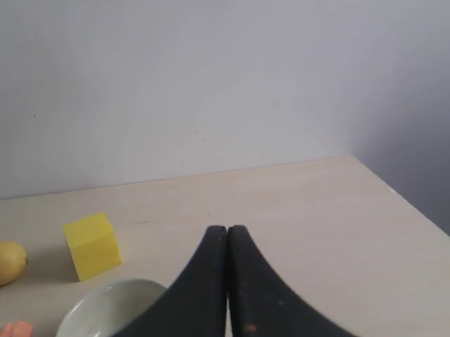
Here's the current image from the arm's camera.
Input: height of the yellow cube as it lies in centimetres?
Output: 6.0cm
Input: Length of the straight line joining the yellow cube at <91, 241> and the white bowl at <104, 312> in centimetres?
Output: 10.4cm
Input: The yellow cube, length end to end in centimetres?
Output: 8.0cm
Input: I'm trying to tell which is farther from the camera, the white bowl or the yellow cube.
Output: the yellow cube
